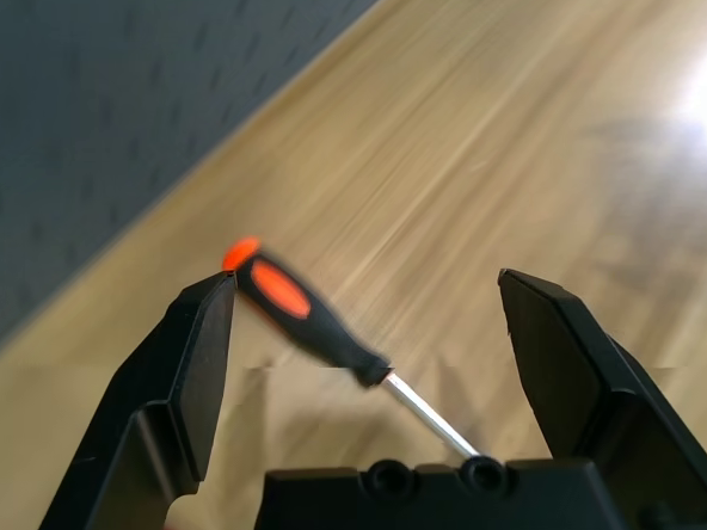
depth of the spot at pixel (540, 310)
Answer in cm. 10.7 cm
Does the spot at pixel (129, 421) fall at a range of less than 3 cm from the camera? no
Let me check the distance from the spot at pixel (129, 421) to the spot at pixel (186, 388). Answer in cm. 1.1 cm
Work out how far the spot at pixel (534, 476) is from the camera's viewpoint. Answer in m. 0.060 m
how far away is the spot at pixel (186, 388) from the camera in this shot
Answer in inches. 3.2 in
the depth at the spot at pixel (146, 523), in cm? 7.4 cm
